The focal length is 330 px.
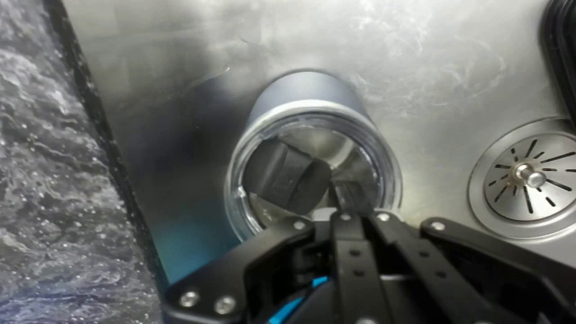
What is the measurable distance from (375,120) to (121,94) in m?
0.185

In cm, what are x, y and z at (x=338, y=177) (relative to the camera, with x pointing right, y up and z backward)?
(2.7, -0.7, -17.7)

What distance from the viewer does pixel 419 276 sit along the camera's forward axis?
0.089 m

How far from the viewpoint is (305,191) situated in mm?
175

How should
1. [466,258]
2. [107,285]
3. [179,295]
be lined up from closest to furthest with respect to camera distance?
[179,295] < [466,258] < [107,285]

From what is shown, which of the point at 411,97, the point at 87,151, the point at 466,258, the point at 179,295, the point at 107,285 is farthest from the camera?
the point at 411,97

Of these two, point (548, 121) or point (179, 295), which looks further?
point (548, 121)

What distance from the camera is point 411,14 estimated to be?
231 mm

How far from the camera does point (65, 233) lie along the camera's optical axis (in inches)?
5.84

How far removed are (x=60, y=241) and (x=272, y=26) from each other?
0.186 metres

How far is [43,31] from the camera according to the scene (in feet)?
0.367

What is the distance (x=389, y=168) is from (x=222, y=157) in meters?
0.152

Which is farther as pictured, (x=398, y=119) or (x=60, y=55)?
(x=398, y=119)

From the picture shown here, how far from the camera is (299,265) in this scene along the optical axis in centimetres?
12.2

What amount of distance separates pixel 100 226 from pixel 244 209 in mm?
67

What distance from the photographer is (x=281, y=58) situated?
249 mm

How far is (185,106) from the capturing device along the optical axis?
0.760 ft

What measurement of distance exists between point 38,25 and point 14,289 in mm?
134

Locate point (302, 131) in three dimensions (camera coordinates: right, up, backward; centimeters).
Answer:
(0.7, 1.7, -17.2)

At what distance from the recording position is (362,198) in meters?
0.147

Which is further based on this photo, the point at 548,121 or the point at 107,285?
the point at 548,121

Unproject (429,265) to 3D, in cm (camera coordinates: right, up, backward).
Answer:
(4.0, -2.9, -9.2)
